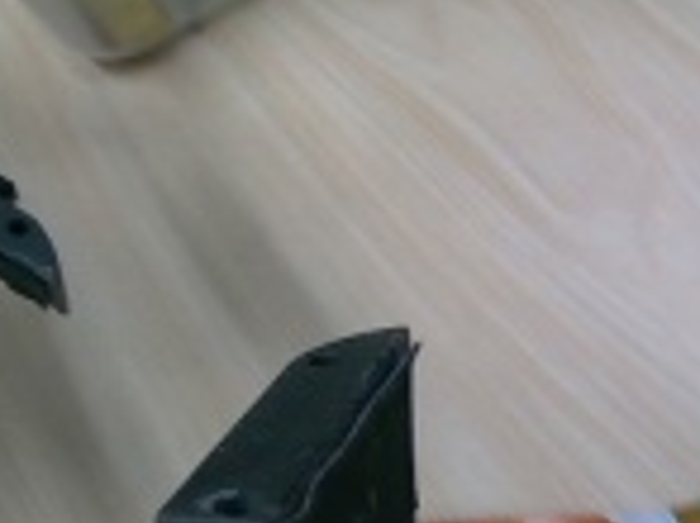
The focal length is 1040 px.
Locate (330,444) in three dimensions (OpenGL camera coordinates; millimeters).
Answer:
(-1, -14, -79)

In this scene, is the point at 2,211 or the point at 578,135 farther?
the point at 578,135

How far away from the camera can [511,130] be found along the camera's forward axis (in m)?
0.281

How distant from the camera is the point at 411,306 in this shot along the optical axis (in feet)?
0.847

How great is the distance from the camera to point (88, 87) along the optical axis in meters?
0.352

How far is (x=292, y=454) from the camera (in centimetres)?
7.8

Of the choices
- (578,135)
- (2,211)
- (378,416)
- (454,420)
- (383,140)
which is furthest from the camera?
(383,140)

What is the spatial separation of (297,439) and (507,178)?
199 mm

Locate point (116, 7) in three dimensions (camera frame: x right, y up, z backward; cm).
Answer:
(-6.4, 7.3, -32.7)

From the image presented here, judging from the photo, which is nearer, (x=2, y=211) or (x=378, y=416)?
(x=378, y=416)

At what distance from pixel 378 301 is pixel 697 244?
80 millimetres

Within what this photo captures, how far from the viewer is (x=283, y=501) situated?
0.072 metres

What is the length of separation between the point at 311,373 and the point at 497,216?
0.585 feet

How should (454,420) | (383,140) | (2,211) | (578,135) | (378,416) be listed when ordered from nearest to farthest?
(378,416) → (2,211) → (454,420) → (578,135) → (383,140)

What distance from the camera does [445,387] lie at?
24.1 centimetres

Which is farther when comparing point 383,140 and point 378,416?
point 383,140

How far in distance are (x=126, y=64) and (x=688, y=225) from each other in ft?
0.627

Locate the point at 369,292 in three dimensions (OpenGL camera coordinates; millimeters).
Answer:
(6, -8, -266)

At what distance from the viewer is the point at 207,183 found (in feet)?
1.012

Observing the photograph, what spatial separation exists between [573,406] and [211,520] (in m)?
0.167

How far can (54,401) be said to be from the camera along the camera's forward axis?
0.925ft

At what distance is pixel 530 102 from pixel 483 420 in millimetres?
97

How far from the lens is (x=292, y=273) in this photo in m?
0.278
